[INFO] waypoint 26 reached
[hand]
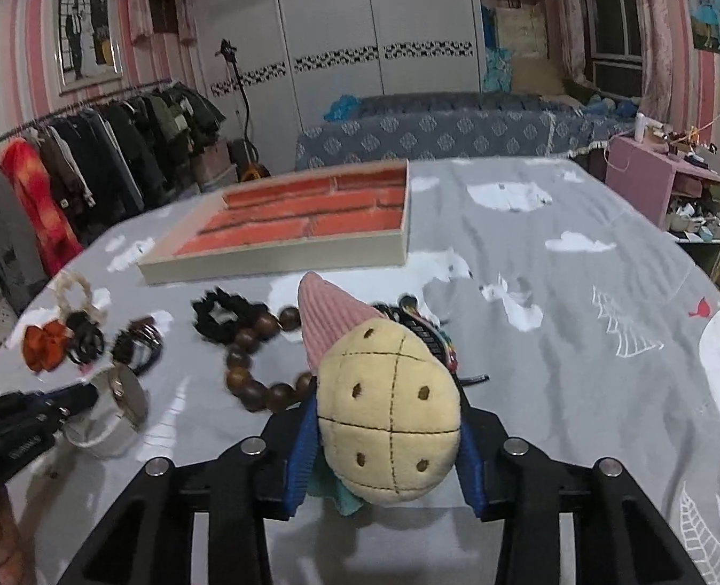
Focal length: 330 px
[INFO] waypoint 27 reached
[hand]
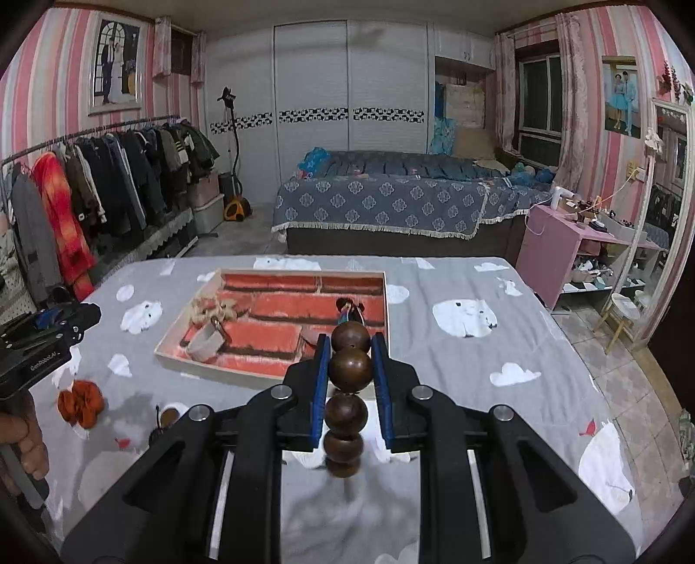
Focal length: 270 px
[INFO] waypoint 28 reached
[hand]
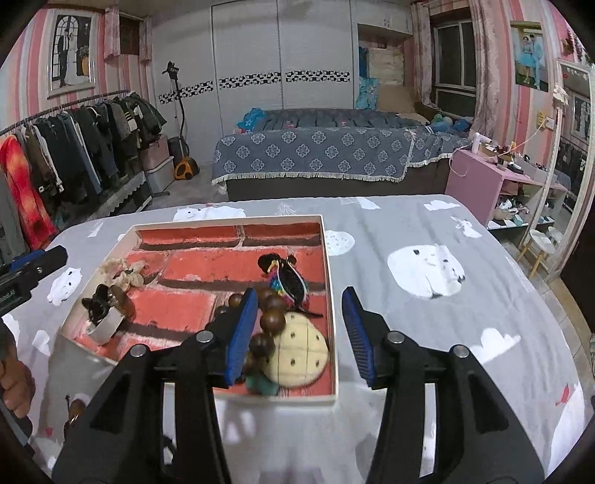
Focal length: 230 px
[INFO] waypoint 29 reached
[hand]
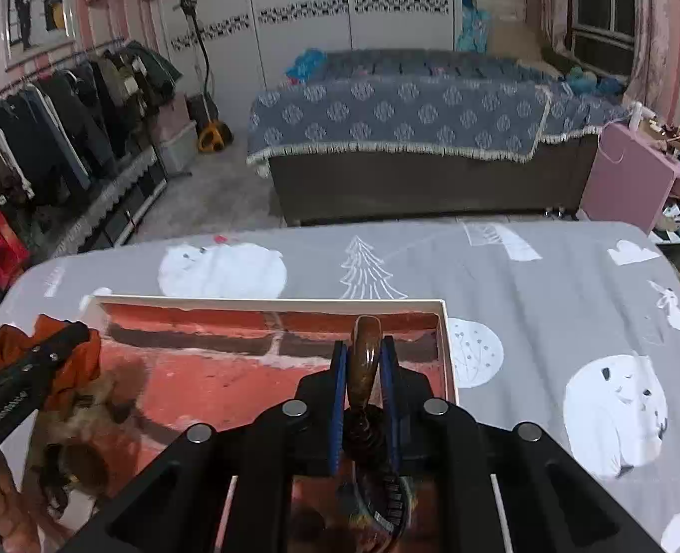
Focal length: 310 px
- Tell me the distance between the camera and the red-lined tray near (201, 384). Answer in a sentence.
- Its depth is about 20.3 cm.
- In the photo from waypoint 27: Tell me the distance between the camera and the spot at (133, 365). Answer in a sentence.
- It's roughly 31.4 cm from the lens.
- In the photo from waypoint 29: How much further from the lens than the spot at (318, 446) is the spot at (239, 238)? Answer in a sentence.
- It's 25.0 cm deeper.
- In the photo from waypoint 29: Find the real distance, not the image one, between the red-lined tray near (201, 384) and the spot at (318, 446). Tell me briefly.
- Approximately 17.2 cm.
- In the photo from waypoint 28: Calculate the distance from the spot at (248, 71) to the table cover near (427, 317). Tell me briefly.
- Approximately 340.6 cm.
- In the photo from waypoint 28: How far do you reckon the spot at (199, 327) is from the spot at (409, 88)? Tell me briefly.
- About 382.4 cm.
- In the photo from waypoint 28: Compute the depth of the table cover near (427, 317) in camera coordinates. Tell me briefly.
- Roughly 20.2 cm.
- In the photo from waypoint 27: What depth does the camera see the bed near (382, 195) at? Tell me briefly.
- Maybe 148.3 cm.
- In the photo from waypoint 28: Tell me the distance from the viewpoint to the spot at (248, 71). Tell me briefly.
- Somewhere near 251.9 cm.
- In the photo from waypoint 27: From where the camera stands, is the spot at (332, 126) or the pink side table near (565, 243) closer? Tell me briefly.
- The pink side table near (565, 243), it seems.
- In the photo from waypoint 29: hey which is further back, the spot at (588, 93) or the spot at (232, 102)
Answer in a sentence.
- The more distant is the spot at (232, 102).
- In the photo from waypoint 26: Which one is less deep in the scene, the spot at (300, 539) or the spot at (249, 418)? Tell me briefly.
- Closer: the spot at (300, 539)
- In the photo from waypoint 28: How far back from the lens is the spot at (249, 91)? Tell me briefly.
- 269.1 cm.
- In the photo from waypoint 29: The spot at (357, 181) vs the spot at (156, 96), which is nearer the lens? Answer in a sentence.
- The spot at (357, 181) is in front.
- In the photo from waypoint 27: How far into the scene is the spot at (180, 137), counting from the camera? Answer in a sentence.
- The spot at (180, 137) sits about 179.3 cm away.
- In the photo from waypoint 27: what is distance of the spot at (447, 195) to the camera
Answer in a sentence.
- It's 147.2 cm away.
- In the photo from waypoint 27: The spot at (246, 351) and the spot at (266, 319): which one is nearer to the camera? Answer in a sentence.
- The spot at (246, 351) is closer to the camera.
